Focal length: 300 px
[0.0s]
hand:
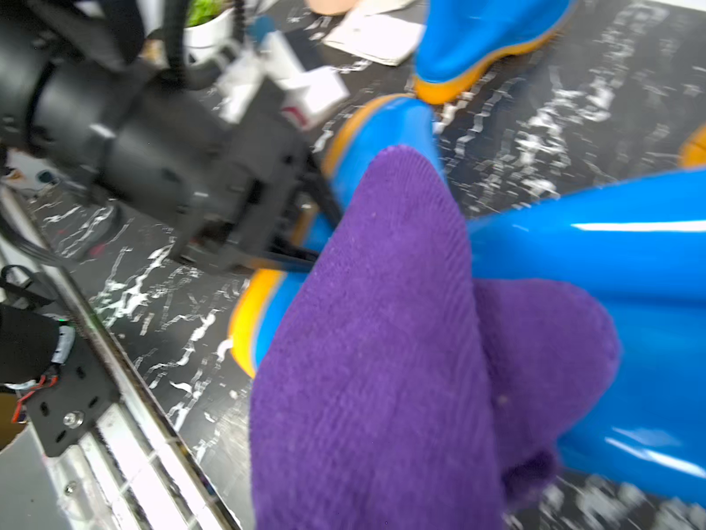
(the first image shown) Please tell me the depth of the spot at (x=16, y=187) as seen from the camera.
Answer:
40.5 cm.
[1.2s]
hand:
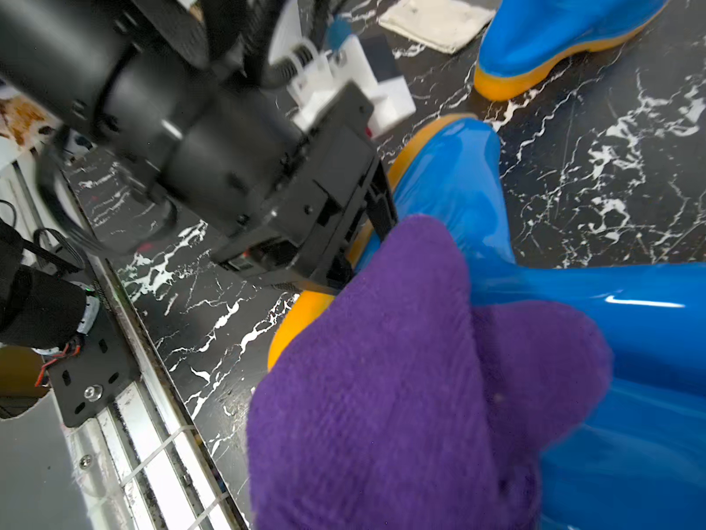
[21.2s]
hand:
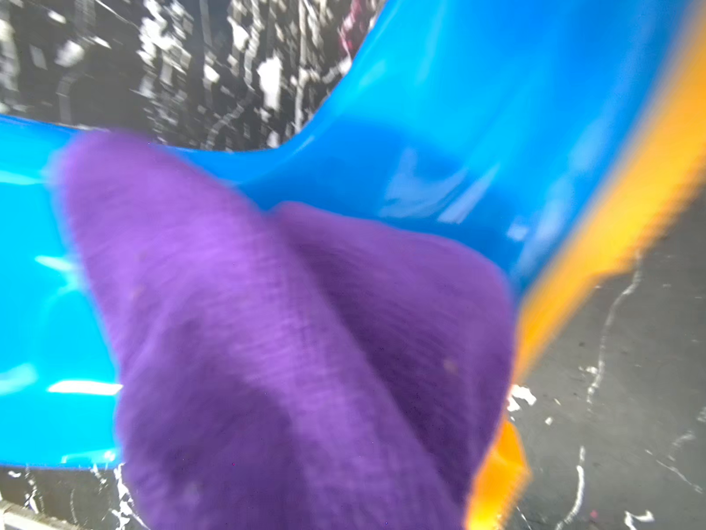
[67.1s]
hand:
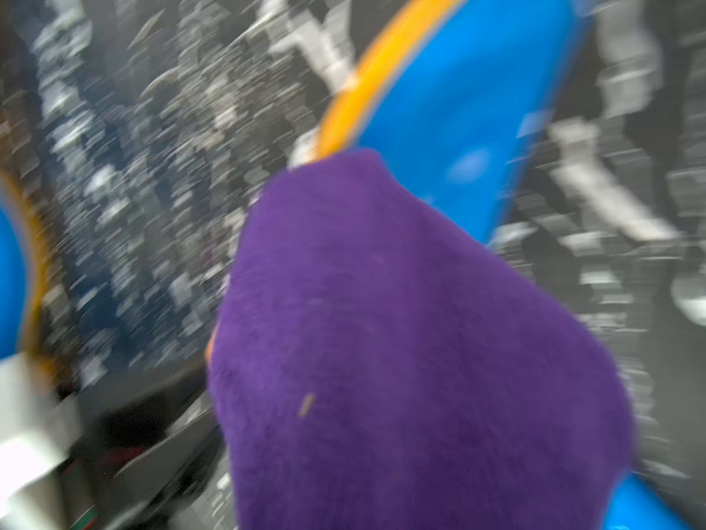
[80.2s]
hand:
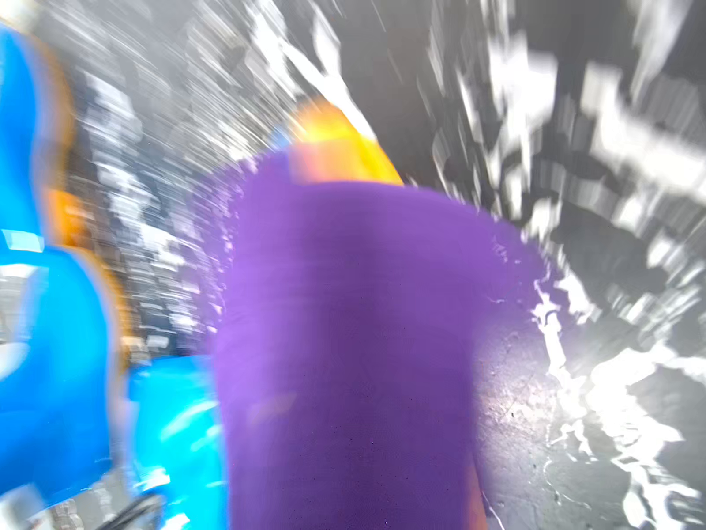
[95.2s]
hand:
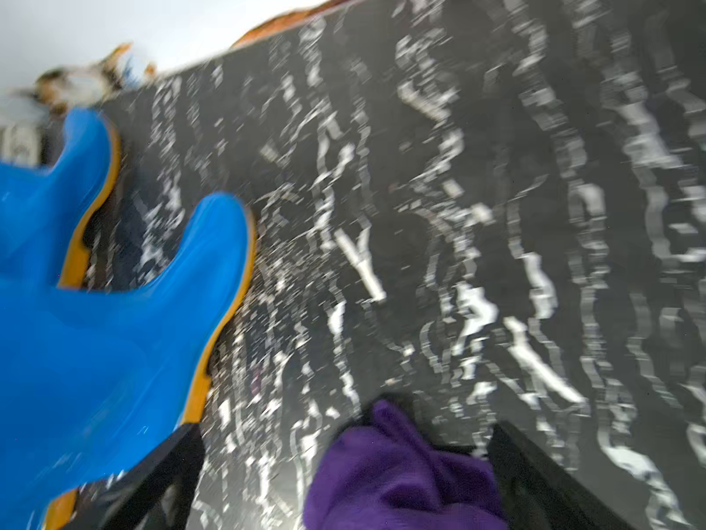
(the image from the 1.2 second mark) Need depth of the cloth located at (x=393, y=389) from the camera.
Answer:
5.6 cm.
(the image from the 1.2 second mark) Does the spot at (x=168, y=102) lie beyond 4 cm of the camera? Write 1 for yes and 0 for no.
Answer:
1
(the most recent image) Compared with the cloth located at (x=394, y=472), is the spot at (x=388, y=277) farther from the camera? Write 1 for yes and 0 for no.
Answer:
1
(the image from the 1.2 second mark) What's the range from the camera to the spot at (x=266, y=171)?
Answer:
10.8 cm.
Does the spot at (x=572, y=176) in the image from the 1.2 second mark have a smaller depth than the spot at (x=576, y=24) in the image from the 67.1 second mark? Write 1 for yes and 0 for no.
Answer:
0
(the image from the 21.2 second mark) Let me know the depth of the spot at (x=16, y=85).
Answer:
16.5 cm.
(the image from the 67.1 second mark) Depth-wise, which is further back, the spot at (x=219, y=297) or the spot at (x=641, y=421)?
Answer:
The spot at (x=219, y=297).
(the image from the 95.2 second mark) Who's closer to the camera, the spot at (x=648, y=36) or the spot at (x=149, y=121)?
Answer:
The spot at (x=648, y=36).
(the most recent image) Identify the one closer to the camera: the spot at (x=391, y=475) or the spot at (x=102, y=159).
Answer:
The spot at (x=391, y=475).
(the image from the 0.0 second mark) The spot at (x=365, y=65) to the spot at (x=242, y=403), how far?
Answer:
41.9 cm.
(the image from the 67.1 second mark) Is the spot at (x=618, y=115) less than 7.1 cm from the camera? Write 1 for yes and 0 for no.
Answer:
0
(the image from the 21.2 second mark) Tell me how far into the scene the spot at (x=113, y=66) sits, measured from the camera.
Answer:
15.5 cm.
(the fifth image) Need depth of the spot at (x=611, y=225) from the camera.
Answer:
14.6 cm.
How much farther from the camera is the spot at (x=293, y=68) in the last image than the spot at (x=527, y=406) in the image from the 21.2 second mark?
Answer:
21.8 cm.
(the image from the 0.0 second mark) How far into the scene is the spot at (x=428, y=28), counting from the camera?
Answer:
30.3 cm.
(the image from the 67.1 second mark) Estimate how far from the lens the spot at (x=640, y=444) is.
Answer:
16.4 cm.
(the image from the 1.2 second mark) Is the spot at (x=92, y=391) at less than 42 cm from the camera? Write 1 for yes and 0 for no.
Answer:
1
